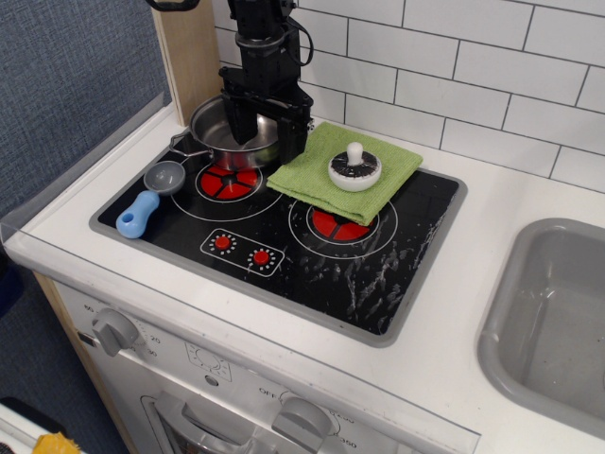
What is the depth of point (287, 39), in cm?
47.2
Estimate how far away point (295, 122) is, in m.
0.48
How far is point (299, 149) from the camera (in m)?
0.52
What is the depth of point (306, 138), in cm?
51.2
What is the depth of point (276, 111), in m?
0.49
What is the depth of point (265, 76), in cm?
47.0
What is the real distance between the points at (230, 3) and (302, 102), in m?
0.09
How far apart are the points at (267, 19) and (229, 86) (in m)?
0.09
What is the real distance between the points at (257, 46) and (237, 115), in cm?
8.8
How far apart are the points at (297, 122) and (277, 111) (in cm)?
2.3
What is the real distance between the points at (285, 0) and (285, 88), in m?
0.07
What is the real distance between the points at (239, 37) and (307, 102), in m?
0.07
